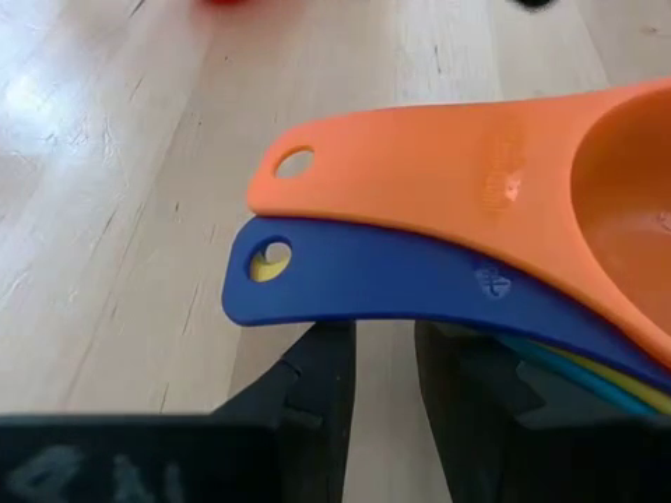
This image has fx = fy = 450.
Input: Please tell me the depth of the surface at (76, 106) as seen from the camera. Answer in millimeters. No need to be exact. Return JSON.
Output: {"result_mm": 208}
Input: What's the distance to the blue handle at pixel (322, 285) from the camera position, in millimeters? No need to be exact. Return JSON.
Output: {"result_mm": 84}
Input: ok so the surface at (410, 426) and the surface at (484, 396), which one is further away from the camera in this shot
Return JSON.
Output: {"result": "surface at (410, 426)"}
